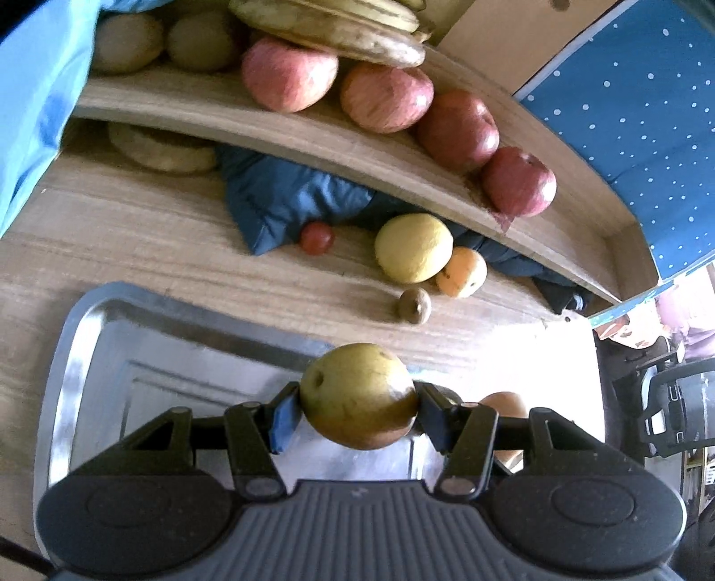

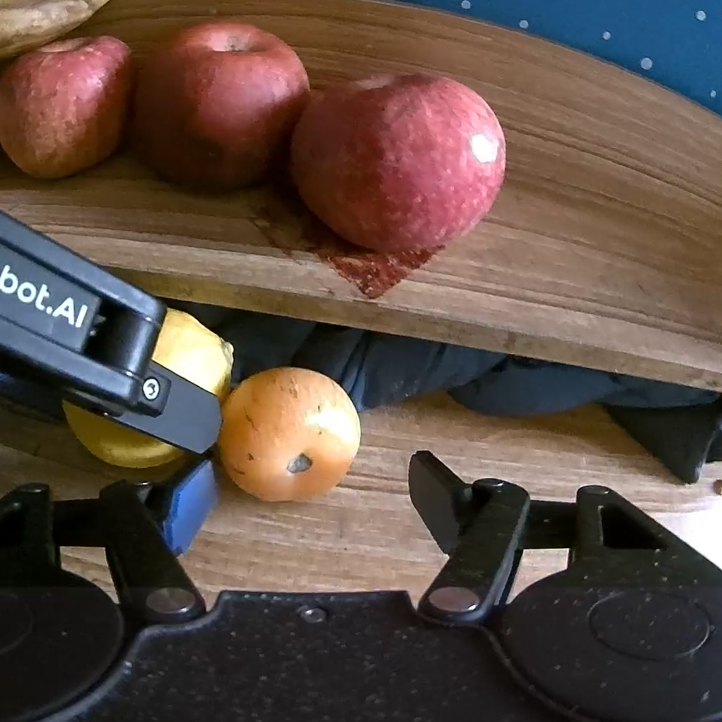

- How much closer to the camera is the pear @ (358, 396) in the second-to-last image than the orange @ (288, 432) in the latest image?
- 2.6 centimetres
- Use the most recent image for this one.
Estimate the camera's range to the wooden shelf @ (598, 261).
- roughly 16.9 centimetres
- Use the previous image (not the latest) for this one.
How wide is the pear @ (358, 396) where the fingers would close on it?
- roughly 4.5 centimetres
